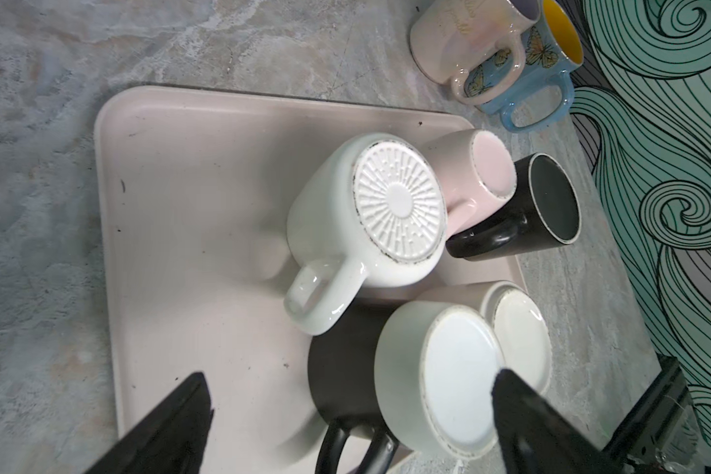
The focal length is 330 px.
Prompt: To retreat from the pink mug near (x=468, y=156), should a gripper at the image's centre head left or right in the picture?
Response: left

Prompt: If something moved straight from the lens to each object at the same pace, which trip, to the blue butterfly mug near (x=552, y=41) or the pink mug near (x=468, y=156), would be quicker?
Response: the pink mug

Prompt: If this were one lens of a stereo pair, which would show the larger disparity between left and right images: the pink mug near (x=468, y=156) or the blue butterfly mug near (x=552, y=41)?
Response: the pink mug

Prompt: Treated as a south-up map, would the blue butterfly mug near (x=552, y=41) lie to the south of the pink mug near (x=468, y=156)?
Response: yes

